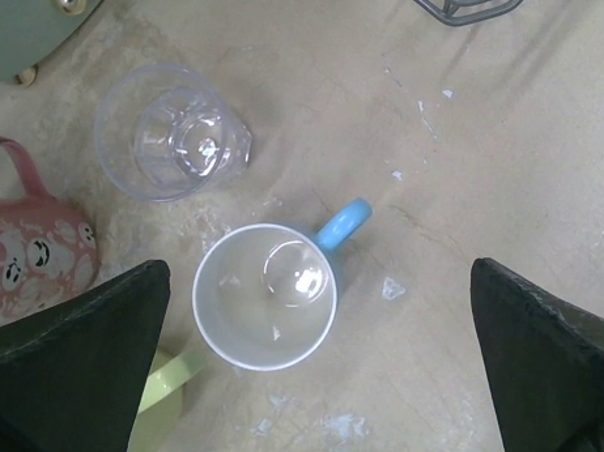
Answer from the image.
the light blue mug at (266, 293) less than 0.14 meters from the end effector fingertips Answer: No
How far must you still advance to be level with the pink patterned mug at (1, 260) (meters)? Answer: 0.086 meters
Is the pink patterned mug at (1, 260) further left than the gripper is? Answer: Yes
